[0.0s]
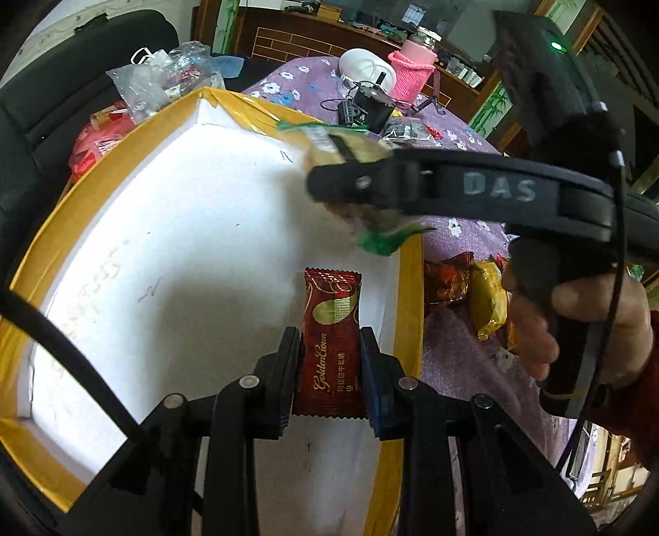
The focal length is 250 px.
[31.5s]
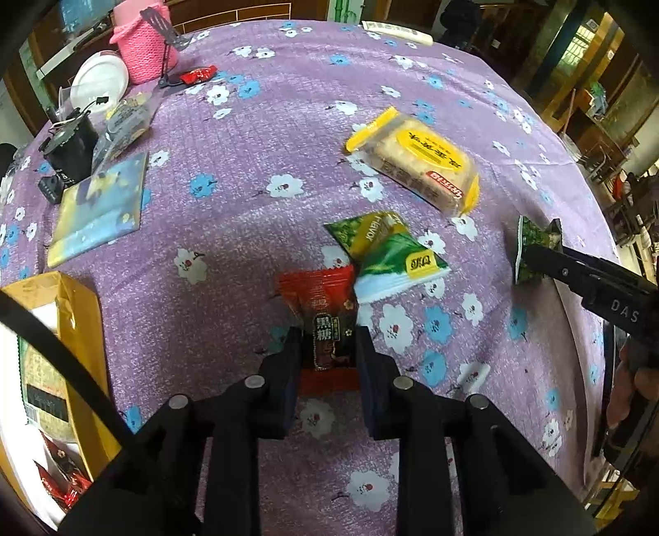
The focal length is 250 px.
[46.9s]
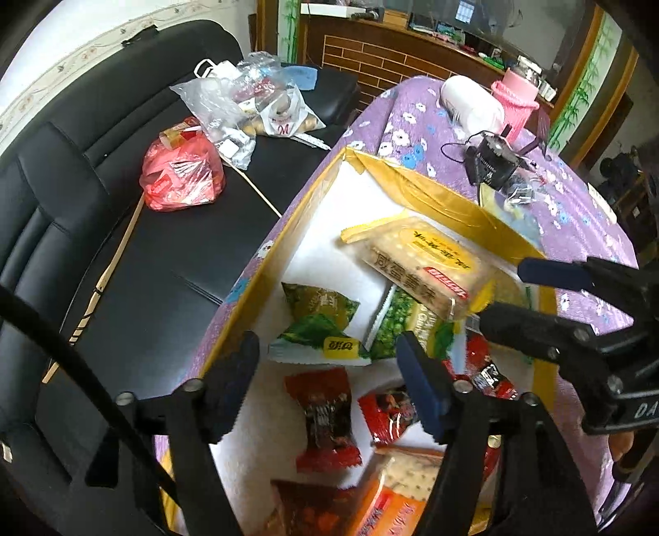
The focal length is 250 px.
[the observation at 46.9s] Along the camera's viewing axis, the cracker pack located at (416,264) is 141 mm out.
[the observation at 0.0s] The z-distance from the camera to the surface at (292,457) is 112 mm.
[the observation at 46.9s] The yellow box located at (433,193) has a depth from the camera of 190 mm.
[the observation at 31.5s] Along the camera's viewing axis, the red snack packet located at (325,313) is 112 mm out.
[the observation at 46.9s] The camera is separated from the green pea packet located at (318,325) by 126 mm.
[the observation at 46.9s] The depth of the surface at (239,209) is 615 mm.
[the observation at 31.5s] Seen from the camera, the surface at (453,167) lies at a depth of 159 mm.
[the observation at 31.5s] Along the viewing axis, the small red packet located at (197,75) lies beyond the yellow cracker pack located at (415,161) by 35 mm.
